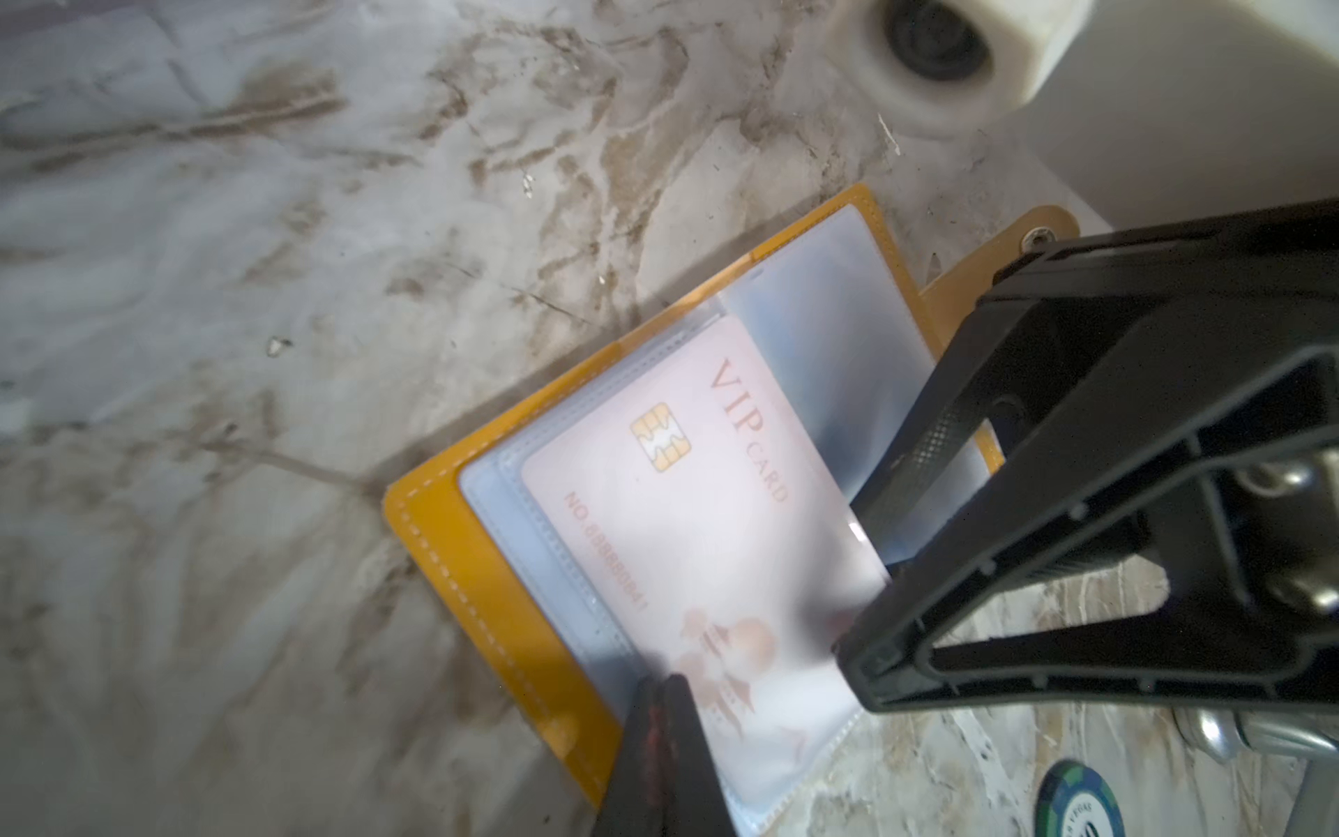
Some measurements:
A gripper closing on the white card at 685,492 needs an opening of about 5.4 cm.
